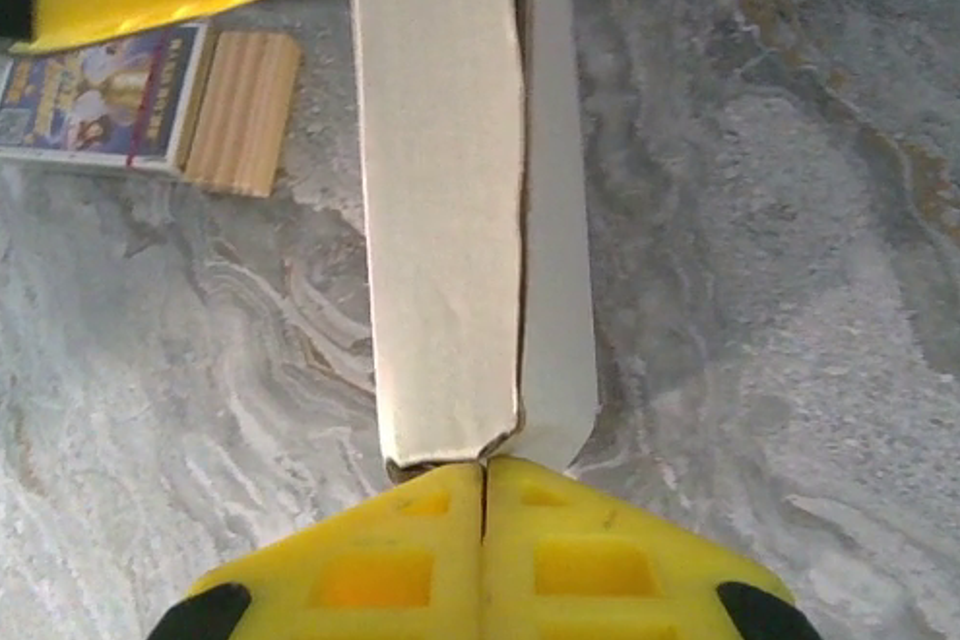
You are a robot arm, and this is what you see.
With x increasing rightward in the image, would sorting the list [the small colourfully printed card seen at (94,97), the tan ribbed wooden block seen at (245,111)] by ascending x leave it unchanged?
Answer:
yes
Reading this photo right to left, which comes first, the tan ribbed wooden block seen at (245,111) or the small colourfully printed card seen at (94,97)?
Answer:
the tan ribbed wooden block
